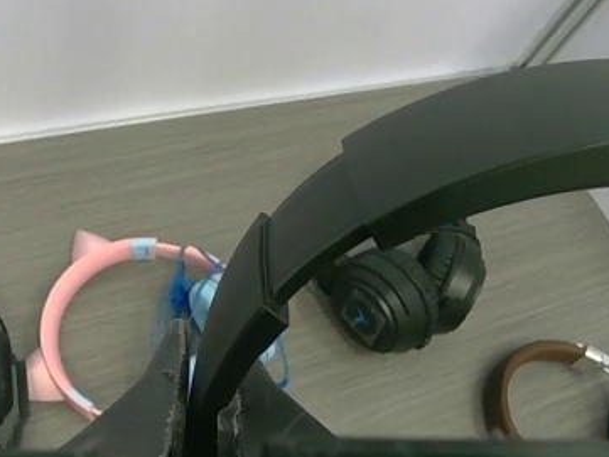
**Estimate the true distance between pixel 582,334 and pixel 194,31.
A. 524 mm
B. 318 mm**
A

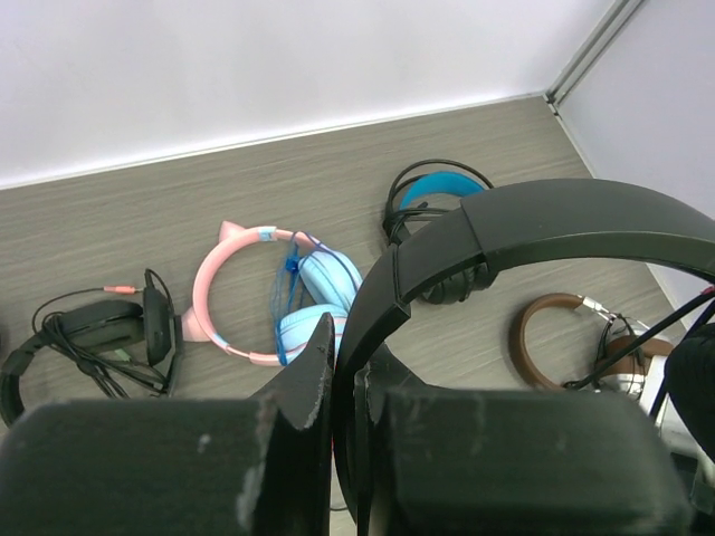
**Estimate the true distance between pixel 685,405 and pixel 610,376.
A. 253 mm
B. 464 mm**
B

